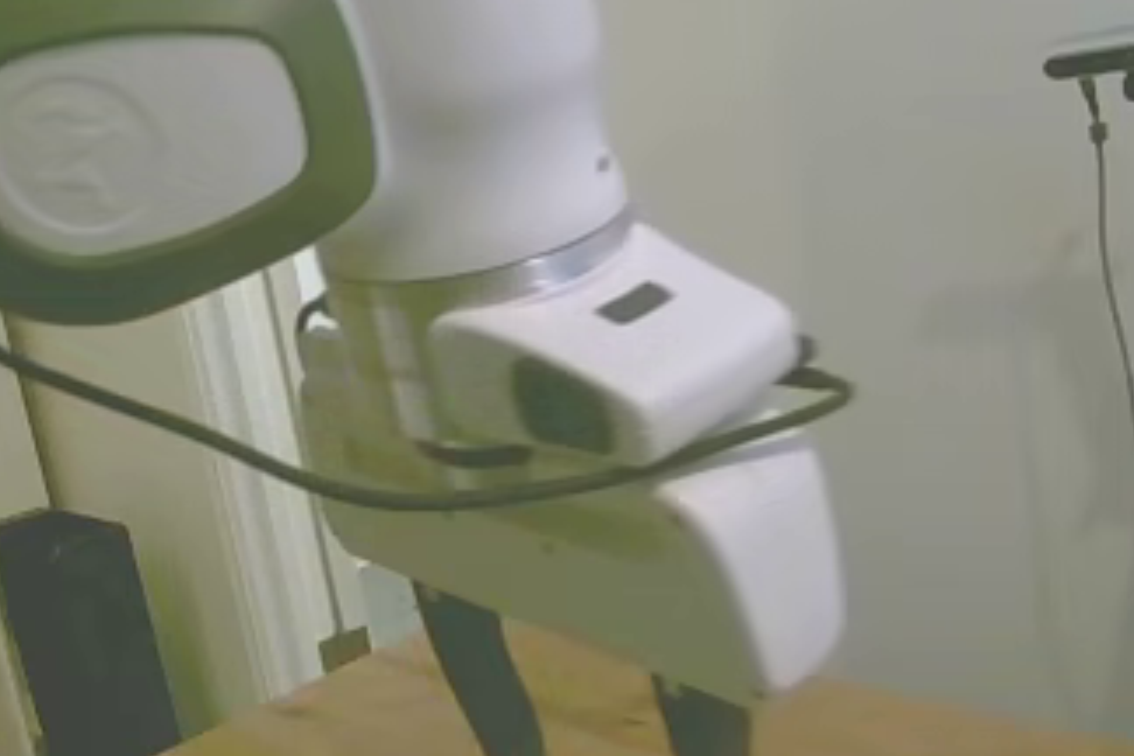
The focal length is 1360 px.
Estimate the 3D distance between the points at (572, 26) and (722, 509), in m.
0.13
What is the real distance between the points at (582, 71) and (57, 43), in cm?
12.7
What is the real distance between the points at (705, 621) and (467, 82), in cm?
15.4
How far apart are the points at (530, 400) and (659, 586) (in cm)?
6.6
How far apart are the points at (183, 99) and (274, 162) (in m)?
0.02
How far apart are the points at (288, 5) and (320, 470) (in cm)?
20.6
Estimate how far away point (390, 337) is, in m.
0.36
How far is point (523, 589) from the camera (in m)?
0.42
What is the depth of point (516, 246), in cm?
34.9
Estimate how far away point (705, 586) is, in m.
0.36
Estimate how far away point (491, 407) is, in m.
0.36
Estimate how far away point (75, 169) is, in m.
0.29
